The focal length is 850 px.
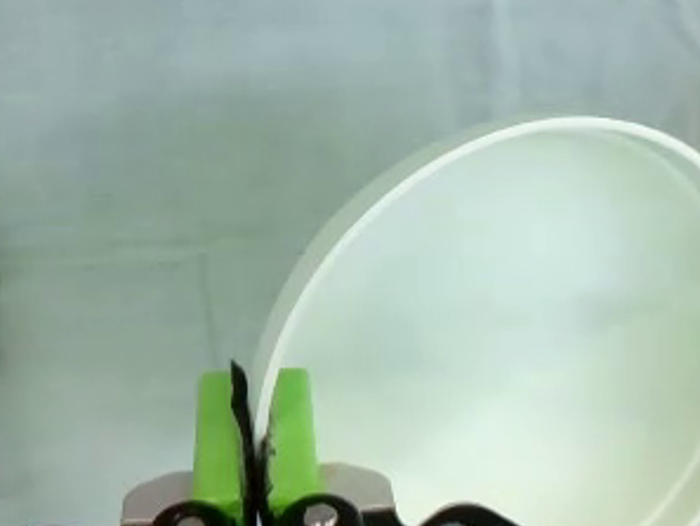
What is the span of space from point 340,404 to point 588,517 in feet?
0.224

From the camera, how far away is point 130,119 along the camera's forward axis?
0.265 m

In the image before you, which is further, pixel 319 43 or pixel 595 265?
pixel 319 43

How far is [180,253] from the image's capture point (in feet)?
0.909

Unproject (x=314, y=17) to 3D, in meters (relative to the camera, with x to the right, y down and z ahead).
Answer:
(-0.011, -0.080, 0.271)

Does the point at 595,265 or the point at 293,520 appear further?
the point at 595,265

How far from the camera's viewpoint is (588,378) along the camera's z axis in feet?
0.611

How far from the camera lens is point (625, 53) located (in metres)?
0.295

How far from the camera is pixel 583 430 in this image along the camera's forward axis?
7.46 inches

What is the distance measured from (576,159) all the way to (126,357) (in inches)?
6.83

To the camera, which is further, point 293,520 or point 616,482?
point 616,482

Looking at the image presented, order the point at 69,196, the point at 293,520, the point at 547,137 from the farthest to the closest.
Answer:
the point at 69,196 → the point at 547,137 → the point at 293,520

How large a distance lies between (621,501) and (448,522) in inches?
4.03

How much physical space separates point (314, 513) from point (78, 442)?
19.2cm

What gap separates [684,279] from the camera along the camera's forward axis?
178 millimetres

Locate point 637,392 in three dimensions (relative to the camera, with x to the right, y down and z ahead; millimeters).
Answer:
(65, 31, 188)

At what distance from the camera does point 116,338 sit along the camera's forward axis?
0.277 m

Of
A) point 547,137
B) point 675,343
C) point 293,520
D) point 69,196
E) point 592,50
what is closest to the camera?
point 293,520

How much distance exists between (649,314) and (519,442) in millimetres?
40

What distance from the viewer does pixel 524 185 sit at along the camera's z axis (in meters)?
0.166

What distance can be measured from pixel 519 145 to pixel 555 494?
3.29 inches

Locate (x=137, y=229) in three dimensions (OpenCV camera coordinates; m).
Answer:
(-0.069, -0.010, 0.273)

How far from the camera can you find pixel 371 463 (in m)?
0.180
